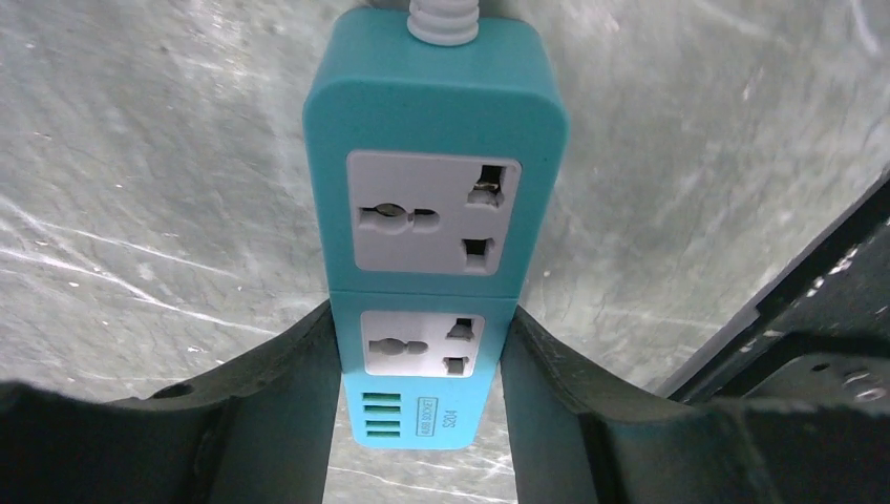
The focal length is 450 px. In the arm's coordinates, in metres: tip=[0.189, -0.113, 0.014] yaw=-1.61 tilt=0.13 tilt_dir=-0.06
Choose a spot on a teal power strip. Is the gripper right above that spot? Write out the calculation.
Teal power strip: pixel (436, 126)
Spot straight below the gripper: (425, 307)
Offset right in the image: about 0.005 m
Offset up in the image: about 0.076 m
Image right, in the arm's axes = (cos(yaw), sin(yaw)) = (cos(-1.61), sin(-1.61)) = (-0.039, -0.999)
Image up, in the arm's axes = (-sin(yaw), cos(yaw)) = (0.999, -0.039)
Move = offset right * image right + offset up * image up = 0.005 * (-0.039, -0.999) + 0.076 * (0.999, -0.039) = (0.076, -0.008) m
New position = tip + move = (0.189, -0.113) + (0.076, -0.008) = (0.265, -0.121) m
Distance to move = sqrt(0.076^2 + (-0.008)^2) = 0.076 m
Lined up (within 0.02 m)? 0.076 >= 0.02, so no
